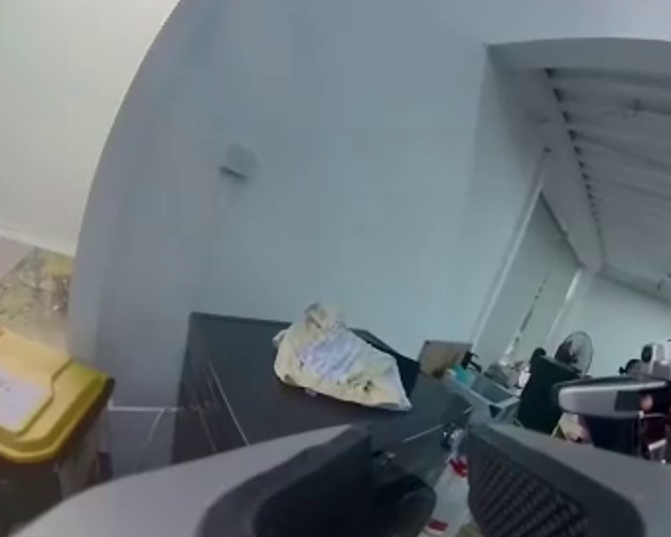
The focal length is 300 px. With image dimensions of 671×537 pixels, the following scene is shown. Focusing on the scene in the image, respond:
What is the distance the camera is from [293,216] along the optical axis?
3.515 feet

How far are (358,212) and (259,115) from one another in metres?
0.52

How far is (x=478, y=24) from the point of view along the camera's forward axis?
1169 mm

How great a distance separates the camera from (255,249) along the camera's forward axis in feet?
3.40

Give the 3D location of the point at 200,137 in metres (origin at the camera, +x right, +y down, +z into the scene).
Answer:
(-0.404, -0.376, 0.838)

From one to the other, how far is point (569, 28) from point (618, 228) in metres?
3.30

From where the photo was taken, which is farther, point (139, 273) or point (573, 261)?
point (573, 261)

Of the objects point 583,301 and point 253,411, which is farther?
point 583,301

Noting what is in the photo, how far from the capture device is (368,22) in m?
0.94

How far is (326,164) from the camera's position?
1.07 metres

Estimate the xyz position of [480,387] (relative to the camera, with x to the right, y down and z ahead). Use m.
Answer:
(1.042, 0.898, 1.906)

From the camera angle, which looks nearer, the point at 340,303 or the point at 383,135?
the point at 383,135

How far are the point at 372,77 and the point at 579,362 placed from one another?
4047 millimetres

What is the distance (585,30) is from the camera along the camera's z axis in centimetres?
82.5

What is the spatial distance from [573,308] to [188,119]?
20.016 ft

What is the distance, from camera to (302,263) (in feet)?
3.77

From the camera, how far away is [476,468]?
0.269 ft

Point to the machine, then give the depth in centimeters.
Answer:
(239,374), 54.7 centimeters
